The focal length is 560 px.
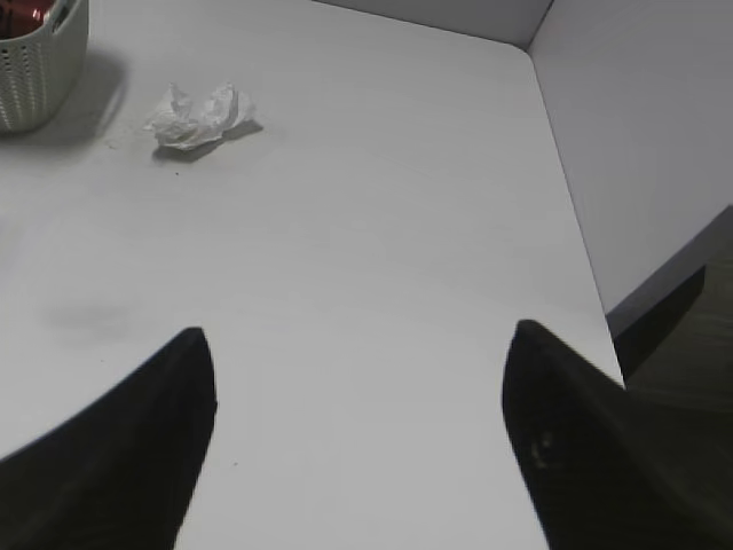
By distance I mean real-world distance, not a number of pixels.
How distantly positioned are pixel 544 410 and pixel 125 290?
32.9cm

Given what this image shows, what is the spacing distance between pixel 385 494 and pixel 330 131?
30.7cm

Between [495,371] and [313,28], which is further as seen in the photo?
[313,28]

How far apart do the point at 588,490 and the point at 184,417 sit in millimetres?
68

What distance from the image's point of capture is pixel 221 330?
366 mm

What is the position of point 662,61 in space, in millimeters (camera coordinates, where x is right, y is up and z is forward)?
(211, 139, 407)

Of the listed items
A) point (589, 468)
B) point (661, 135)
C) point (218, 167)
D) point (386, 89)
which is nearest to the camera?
point (589, 468)

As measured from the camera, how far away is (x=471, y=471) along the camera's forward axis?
34.2 centimetres

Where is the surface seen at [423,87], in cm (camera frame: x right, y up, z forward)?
(5.4, 16.7, 56.5)

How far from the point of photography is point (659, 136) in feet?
1.31

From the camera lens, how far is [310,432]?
33.7 centimetres

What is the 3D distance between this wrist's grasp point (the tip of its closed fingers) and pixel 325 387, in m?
0.24

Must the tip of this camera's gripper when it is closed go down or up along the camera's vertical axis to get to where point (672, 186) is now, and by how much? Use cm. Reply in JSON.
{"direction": "up", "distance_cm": 7.1}

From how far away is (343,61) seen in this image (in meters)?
0.56

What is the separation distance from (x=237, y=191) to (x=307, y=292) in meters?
0.10

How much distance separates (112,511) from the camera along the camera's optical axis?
7.2cm

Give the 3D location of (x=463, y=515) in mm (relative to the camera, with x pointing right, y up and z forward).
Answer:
(54, -150, 326)

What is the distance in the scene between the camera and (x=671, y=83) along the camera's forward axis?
1.294 feet

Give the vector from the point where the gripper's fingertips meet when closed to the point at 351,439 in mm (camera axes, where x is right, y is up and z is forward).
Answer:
(-10, -86, 219)

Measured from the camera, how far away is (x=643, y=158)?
1.361ft

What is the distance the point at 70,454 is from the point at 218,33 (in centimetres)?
54.6

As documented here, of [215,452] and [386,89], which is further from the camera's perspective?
[386,89]

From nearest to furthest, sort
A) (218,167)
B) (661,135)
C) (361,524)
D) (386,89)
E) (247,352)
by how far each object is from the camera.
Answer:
(361,524) → (247,352) → (661,135) → (218,167) → (386,89)

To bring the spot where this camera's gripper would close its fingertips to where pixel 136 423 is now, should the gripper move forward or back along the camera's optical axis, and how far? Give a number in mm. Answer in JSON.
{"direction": "back", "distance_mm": 40}

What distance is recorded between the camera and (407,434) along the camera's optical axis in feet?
1.14

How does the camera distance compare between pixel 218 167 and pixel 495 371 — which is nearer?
pixel 495 371

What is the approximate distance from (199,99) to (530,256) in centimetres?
31.2
